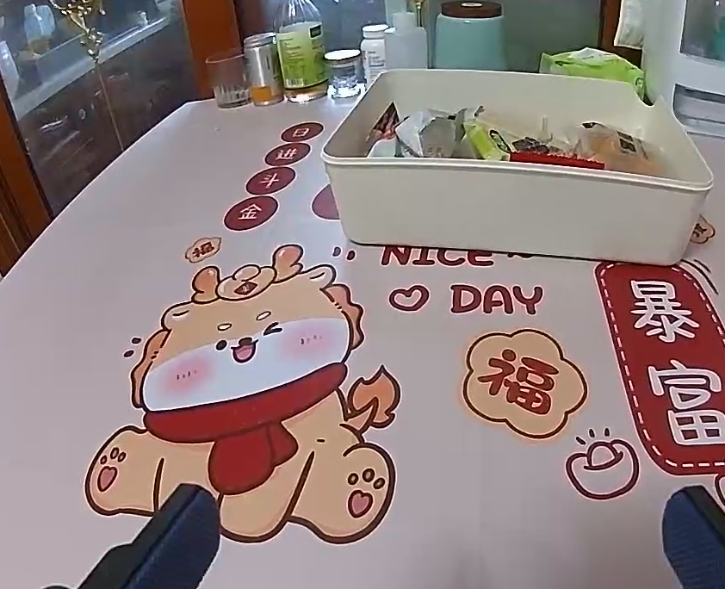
Q1. Need to know the nearer one: point [669, 461] or point [544, 174].
A1. point [669, 461]

Q2. Need to know the nearer one: point [191, 149] or point [565, 234].
A2. point [565, 234]

Q3. Need to know the nearer one: point [13, 412] or point [225, 166].
A3. point [13, 412]

Q4. Could you estimate how far point [436, 396] is from the camera?
A4. approximately 329 mm

Q5. How much distance lies between point [436, 396] and point [225, 166], point to point?
A5. approximately 438 mm

